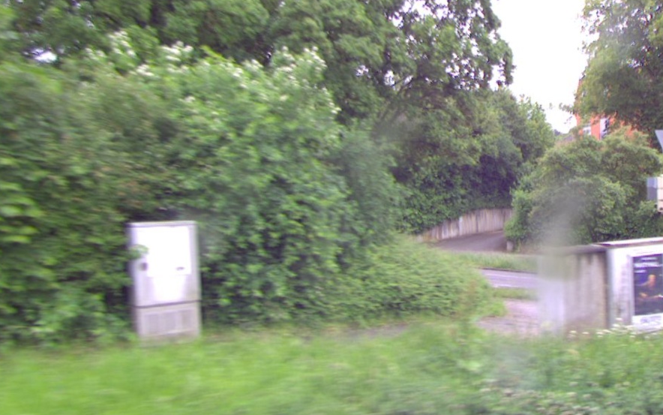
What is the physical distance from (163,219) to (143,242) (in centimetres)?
89

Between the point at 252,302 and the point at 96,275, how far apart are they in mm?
2033

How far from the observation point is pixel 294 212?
10.4 meters

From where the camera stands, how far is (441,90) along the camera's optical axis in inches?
949

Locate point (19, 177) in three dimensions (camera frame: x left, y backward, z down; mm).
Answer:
(3290, -8657, -292)

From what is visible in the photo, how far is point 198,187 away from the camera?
32.1 ft

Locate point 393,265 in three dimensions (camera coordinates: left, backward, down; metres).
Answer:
(-1.00, -11.76, 0.88)

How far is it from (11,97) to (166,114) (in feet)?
5.93

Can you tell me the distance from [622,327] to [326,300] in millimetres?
4855

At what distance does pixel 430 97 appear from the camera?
22.3m

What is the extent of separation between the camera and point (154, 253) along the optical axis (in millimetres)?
9432

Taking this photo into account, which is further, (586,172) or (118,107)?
(586,172)

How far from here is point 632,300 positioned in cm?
785

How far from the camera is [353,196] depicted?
12868 mm

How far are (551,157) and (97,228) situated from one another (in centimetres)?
2425

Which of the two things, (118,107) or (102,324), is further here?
(118,107)

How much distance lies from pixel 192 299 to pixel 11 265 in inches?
79.9

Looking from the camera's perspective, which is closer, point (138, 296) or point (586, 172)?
point (138, 296)

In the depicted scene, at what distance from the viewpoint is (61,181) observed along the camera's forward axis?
342 inches

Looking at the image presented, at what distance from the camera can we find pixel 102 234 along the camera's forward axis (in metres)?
9.17

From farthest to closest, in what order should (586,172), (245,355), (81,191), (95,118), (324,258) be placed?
1. (586,172)
2. (324,258)
3. (95,118)
4. (81,191)
5. (245,355)

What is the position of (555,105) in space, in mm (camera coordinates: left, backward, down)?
(-14007, -45310, -6172)

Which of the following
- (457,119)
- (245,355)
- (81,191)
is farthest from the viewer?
(457,119)
